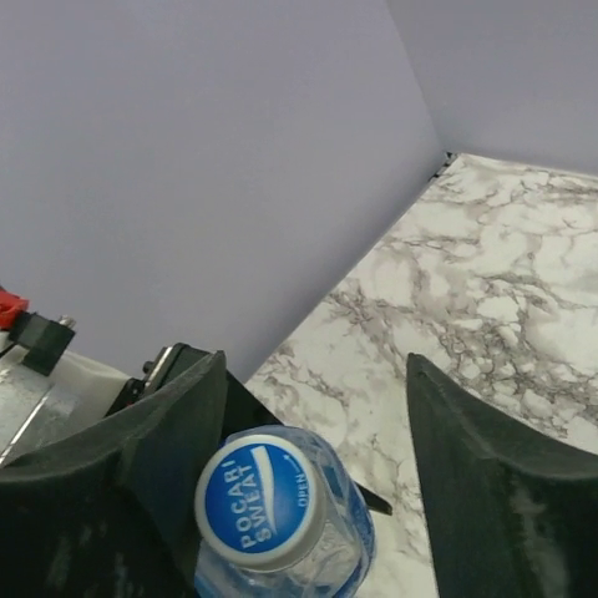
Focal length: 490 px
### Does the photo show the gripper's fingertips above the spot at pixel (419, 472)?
Yes.

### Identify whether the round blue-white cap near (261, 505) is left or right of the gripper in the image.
Left.

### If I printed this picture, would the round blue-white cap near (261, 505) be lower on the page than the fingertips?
Yes.

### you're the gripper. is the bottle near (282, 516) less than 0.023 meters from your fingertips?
No.

